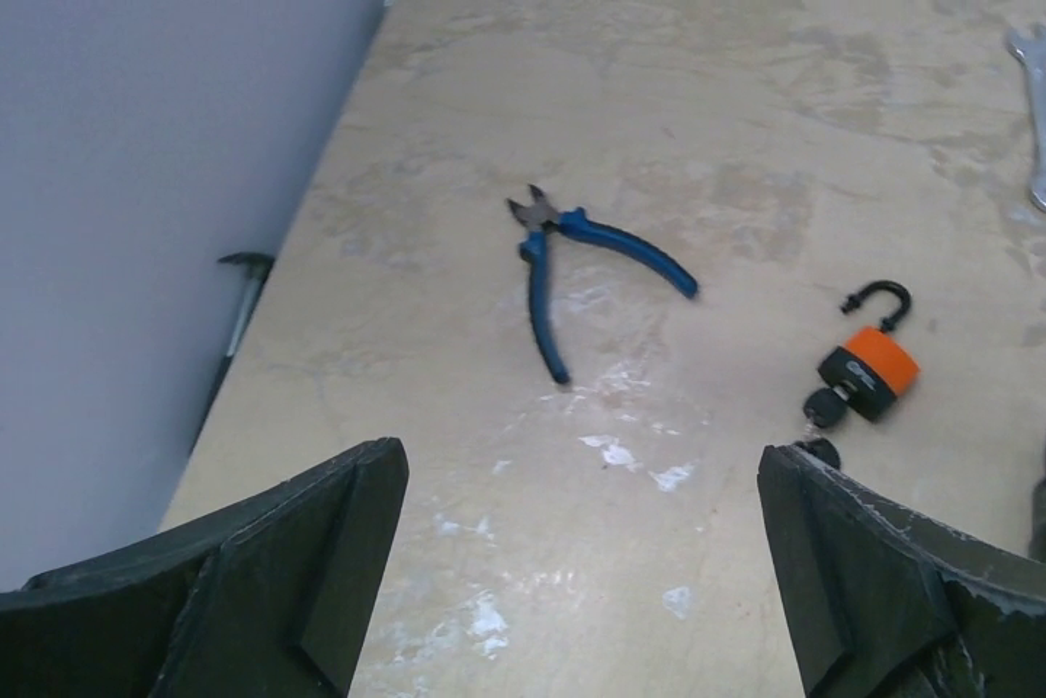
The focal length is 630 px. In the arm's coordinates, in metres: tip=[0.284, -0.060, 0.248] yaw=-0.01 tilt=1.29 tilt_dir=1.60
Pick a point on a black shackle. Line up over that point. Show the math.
Black shackle: pixel (879, 284)
Spot straight below the gripper: (646, 573)
Gap right in the picture ≈ 0.157 m
Gap up in the picture ≈ 0.177 m
Picture right, in the arm's axes = (cos(yaw), sin(yaw)) = (cos(-0.01), sin(-0.01)) = (1.000, -0.010)
Picture up, in the arm's axes = (-sin(yaw), cos(yaw)) = (0.010, 1.000)
Move = gap right × picture right + gap up × picture up = 0.157 × (1.000, -0.010) + 0.177 × (0.010, 1.000) = (0.159, 0.175) m
Target = tip + move = (0.284, -0.060) + (0.159, 0.175) = (0.443, 0.115) m
Length of the move = √(0.159² + 0.175²) = 0.236 m
Lined up to begin with (within 0.02 m)? 0.236 ≥ 0.02, so no
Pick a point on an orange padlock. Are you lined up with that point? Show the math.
Orange padlock: pixel (868, 371)
Spot straight below the gripper: (646, 573)
Gap right in the picture ≈ 0.134 m
Gap up in the picture ≈ 0.107 m
Picture right, in the arm's axes = (cos(yaw), sin(yaw)) = (cos(-0.01), sin(-0.01)) = (1.000, -0.010)
Picture up, in the arm's axes = (-sin(yaw), cos(yaw)) = (0.010, 1.000)
Move = gap right × picture right + gap up × picture up = 0.134 × (1.000, -0.010) + 0.107 × (0.010, 1.000) = (0.135, 0.106) m
Target = tip + move = (0.284, -0.060) + (0.135, 0.106) = (0.419, 0.046) m
Length of the move = √(0.135² + 0.106²) = 0.172 m
Lined up (within 0.02 m)? 0.172 ≥ 0.02, so no
